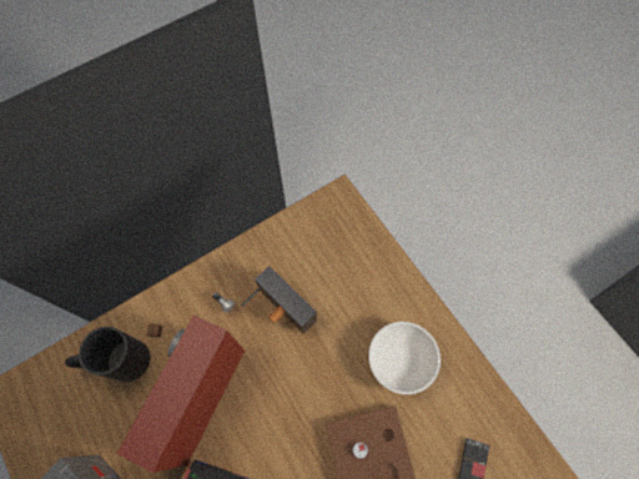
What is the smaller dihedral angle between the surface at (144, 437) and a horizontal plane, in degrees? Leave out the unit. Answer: 0
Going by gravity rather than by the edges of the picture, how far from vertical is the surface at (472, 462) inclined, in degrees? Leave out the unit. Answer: 90
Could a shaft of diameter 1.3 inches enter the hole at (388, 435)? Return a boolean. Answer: False
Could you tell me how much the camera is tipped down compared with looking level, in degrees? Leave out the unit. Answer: 68
